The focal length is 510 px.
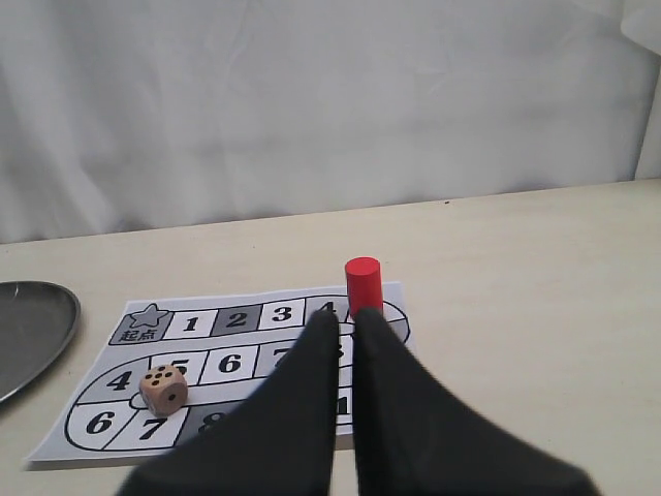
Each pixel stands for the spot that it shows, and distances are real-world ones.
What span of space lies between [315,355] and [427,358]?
1.187 ft

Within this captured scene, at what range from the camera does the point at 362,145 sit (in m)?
0.70

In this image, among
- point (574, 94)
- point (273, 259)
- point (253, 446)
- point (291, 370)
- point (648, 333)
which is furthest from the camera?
point (574, 94)

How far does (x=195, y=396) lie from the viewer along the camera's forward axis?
1.379 ft

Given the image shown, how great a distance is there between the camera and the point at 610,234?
59.6cm

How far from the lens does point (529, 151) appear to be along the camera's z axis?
71.2 centimetres

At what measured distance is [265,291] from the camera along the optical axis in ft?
1.81

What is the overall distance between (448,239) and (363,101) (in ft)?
0.71

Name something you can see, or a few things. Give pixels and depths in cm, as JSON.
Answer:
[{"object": "die", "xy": [163, 389], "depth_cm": 39.5}]

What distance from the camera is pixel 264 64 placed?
2.152 feet

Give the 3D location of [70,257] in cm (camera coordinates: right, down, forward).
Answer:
(-34.4, 3.9, 68.3)

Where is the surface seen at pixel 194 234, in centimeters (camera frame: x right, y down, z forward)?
(-18.8, 0.8, 71.1)

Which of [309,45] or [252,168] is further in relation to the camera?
[252,168]

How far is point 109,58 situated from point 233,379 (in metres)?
0.45

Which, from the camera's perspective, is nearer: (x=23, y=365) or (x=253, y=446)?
(x=253, y=446)

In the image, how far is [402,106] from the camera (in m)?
0.68

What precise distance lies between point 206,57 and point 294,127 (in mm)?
142

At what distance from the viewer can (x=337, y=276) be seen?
569 millimetres
